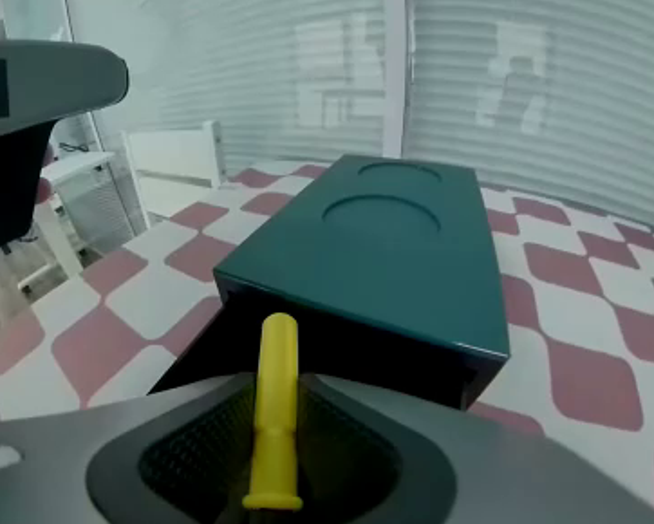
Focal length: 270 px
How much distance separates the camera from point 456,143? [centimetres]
Maybe 39.9 centimetres.
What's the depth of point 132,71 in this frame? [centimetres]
It's 51.6 centimetres away.
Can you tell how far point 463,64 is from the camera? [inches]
That's 12.8 inches.
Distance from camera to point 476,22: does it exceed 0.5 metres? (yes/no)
No
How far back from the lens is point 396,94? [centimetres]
Approximately 37.6 centimetres.
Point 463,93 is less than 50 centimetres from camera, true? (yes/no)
Yes
